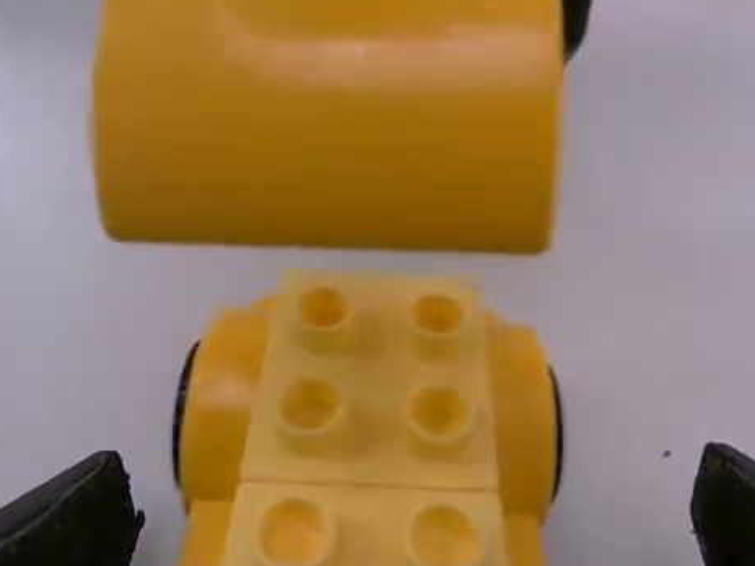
Going by the hand-eye camera, the hand must shift toward the curved yellow block at (311, 83) up.
The left-right offset of the curved yellow block at (311, 83) with respect to the end effector is 8 millimeters to the left.
